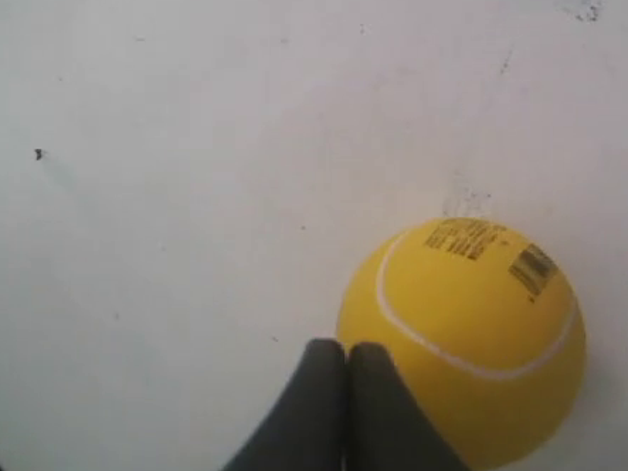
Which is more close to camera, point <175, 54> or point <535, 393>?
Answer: Point <535, 393>
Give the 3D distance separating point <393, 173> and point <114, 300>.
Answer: 3.7 inches
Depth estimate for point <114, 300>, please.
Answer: 8.7 inches
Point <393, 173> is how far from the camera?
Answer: 7.8 inches
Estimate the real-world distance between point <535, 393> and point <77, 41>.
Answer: 6.5 inches
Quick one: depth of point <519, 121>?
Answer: 7.5 inches
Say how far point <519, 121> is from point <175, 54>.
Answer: 4.0 inches
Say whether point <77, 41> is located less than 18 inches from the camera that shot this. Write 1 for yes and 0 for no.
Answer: 1
